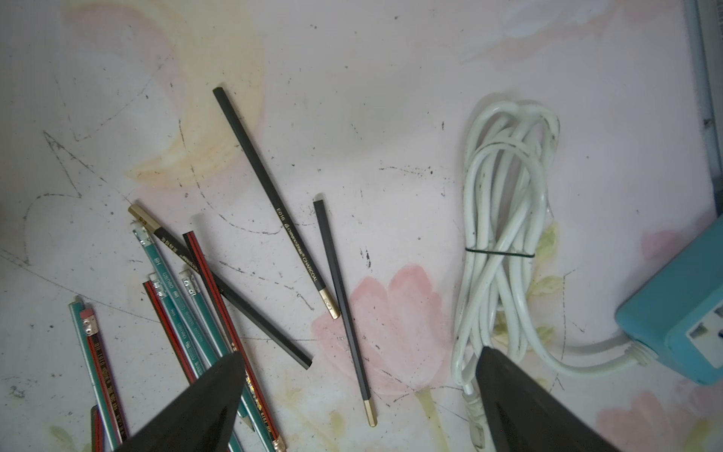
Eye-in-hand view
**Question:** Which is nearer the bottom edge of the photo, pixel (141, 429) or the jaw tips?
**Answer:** Pixel (141, 429).

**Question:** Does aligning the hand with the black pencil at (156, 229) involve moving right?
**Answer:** No.

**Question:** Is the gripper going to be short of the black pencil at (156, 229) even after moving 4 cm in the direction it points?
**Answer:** Yes.

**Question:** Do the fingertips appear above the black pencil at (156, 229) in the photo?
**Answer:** No.

